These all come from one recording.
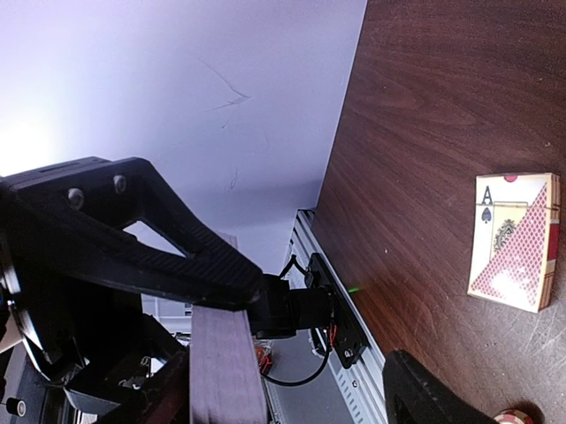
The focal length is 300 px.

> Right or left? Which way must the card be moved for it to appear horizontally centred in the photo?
left
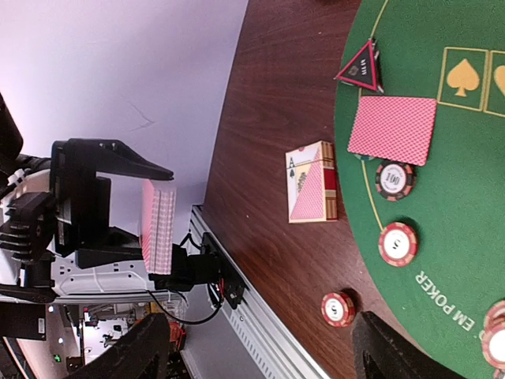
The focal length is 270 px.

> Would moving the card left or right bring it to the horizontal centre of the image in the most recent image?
left
